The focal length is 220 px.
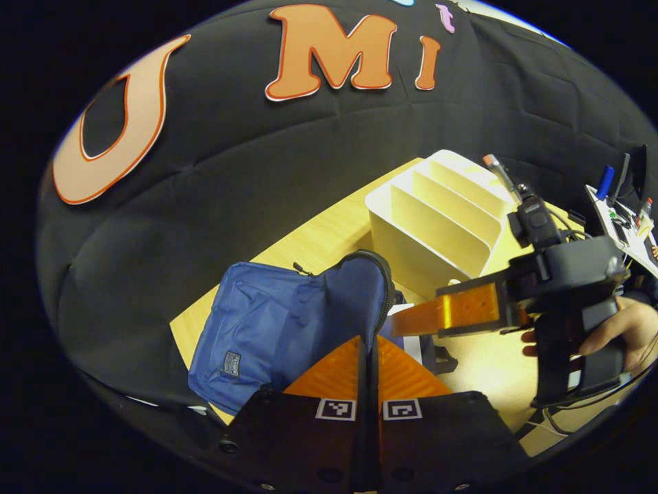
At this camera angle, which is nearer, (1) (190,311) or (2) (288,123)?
(2) (288,123)

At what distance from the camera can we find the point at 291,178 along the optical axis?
0.456 metres

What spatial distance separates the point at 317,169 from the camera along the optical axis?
1.595 ft

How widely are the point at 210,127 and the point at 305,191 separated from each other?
29.2cm

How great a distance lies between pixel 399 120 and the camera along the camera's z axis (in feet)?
1.777

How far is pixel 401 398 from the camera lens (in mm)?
64

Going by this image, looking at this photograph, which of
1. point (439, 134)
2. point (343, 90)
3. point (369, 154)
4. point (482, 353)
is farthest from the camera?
point (439, 134)

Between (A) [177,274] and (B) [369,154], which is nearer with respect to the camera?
(A) [177,274]

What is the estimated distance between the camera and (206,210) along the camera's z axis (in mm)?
363

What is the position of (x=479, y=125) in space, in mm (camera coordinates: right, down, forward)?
(694, -687, 717)

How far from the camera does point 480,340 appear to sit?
0.300 metres

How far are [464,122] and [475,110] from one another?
99mm

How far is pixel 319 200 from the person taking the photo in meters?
0.562

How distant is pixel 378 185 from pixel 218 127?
0.503m

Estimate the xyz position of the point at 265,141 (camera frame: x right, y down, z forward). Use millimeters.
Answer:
(-125, -219, 354)

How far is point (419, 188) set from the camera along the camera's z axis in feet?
1.449

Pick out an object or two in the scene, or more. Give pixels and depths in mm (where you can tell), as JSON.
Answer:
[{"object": "bookshelf", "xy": [438, 219], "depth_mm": 362}, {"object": "screen", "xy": [617, 198]}, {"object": "blue schoolbag", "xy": [266, 328]}]

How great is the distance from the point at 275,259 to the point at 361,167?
36.7cm
